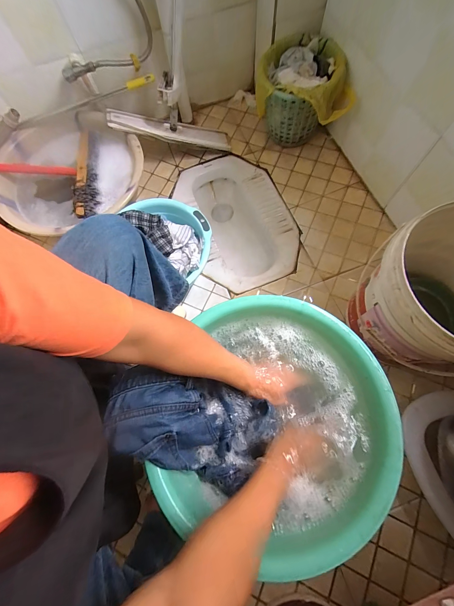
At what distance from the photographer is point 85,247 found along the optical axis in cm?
36.3

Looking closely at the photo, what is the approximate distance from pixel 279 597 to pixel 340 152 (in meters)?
1.35

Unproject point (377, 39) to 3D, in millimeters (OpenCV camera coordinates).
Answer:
(451, -789, 764)

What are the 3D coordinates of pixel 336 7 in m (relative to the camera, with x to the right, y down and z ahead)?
(0.355, -0.961, 0.827)

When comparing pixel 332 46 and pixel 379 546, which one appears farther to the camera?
pixel 332 46

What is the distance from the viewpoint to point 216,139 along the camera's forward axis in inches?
38.28

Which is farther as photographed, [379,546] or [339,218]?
[339,218]

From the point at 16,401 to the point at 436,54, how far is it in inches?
42.92

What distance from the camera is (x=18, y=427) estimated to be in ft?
0.61

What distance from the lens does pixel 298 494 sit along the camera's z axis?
14.16 inches

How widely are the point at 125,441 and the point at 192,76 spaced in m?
1.28

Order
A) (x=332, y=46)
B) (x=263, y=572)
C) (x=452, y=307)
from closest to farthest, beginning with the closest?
1. (x=263, y=572)
2. (x=452, y=307)
3. (x=332, y=46)

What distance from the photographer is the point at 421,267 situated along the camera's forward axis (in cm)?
68.3

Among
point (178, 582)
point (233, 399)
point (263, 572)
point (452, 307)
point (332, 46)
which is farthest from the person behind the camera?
point (332, 46)

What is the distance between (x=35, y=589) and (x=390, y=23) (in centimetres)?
126.2

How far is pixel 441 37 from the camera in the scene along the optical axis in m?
0.63

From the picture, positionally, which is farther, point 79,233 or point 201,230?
point 201,230

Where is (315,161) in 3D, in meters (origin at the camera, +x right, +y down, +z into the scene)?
(0.352, -0.563, 1.012)

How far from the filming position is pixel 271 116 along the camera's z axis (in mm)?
891

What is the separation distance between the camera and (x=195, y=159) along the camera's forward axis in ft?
3.39

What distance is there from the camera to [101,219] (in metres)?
0.38

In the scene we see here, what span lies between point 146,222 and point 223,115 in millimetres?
721

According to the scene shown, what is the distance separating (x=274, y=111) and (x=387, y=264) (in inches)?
27.45
